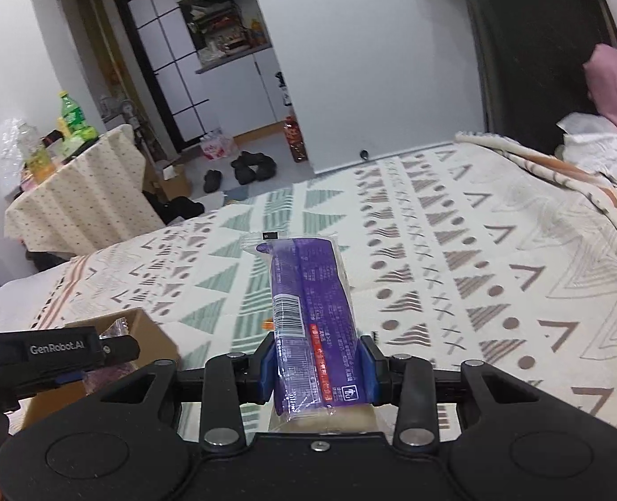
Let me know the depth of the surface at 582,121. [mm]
419 mm.

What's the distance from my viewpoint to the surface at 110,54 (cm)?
250.0 cm.

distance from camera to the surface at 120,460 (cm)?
4.3 cm.

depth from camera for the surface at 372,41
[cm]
125.0 cm.

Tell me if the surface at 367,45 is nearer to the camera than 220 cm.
Yes.

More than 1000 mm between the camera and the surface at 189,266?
No.

